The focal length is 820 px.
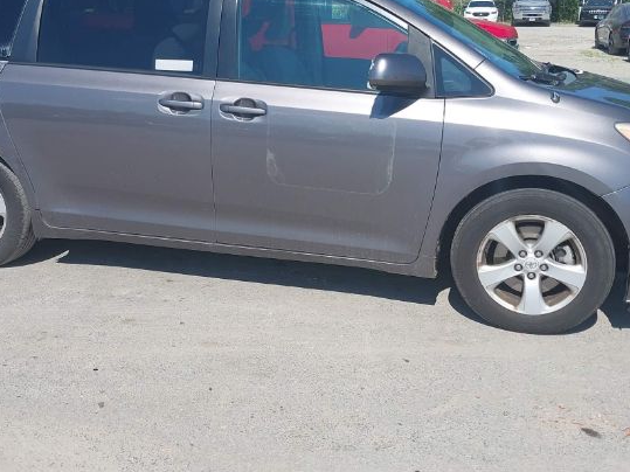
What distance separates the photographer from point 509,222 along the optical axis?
427 centimetres

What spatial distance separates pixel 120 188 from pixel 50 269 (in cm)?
92

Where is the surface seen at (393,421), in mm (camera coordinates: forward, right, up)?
(3602, 332, -791)

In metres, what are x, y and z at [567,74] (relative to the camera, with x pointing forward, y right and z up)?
(5.17, 1.57, 1.01)

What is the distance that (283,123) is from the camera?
4.38 m

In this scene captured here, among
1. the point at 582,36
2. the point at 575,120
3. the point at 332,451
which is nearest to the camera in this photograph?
the point at 332,451

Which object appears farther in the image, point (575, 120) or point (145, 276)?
point (145, 276)

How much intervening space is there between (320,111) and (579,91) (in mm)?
1405

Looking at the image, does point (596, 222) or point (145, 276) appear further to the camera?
point (145, 276)

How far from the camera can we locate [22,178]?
497 centimetres

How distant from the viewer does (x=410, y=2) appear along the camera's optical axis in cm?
465

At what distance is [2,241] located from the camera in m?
5.12

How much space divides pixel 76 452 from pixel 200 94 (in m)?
2.07

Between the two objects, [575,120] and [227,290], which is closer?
[575,120]

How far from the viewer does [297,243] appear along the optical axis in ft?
15.1

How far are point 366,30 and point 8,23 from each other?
2231mm

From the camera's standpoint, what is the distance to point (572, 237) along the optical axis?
4235 mm

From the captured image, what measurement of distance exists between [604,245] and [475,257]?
631 millimetres

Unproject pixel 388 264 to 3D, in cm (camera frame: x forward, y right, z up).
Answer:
(452, 40, -15)

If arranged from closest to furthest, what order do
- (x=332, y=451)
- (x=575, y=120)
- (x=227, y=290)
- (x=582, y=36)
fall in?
(x=332, y=451) < (x=575, y=120) < (x=227, y=290) < (x=582, y=36)

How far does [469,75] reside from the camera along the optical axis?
169 inches

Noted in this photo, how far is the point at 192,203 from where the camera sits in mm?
4689

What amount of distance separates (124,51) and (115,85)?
8.7 inches
